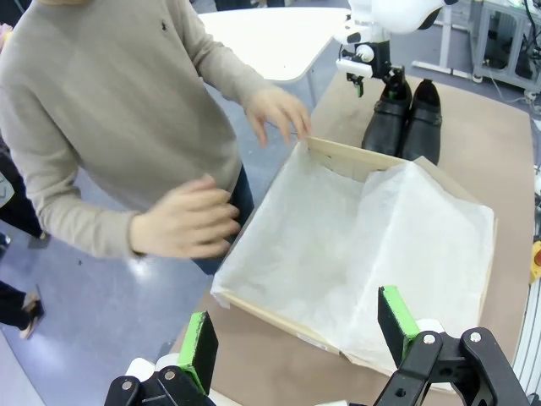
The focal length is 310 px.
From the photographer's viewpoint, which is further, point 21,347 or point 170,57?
point 21,347

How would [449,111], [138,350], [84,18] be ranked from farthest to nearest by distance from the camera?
[138,350] > [449,111] > [84,18]

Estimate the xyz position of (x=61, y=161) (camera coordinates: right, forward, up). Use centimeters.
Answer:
(-35.7, 43.6, 7.8)

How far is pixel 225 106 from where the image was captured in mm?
2303

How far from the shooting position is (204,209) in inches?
15.45

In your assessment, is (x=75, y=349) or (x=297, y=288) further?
(x=75, y=349)

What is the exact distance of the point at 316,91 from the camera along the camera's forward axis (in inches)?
46.93

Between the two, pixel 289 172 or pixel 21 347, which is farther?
pixel 21 347

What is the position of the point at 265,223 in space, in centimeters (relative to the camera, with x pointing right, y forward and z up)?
(-0.9, 50.1, -2.6)

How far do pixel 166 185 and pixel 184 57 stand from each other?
0.26 m

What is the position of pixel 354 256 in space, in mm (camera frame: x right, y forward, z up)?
(131, 463, -76)

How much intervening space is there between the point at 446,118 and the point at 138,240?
742 mm

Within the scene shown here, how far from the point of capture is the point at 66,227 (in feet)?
1.39

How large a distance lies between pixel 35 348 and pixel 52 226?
2149 mm

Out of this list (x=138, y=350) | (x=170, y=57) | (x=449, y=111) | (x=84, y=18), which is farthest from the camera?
(x=138, y=350)

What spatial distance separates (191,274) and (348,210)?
1316mm

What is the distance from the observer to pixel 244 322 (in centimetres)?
53.6

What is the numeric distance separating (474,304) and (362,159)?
1.101ft

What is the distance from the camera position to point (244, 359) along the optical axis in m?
0.50

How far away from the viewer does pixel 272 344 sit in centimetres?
50.5

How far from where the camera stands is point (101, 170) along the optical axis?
1.635 ft

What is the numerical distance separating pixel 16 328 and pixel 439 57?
4.12m

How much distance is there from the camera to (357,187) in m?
0.62
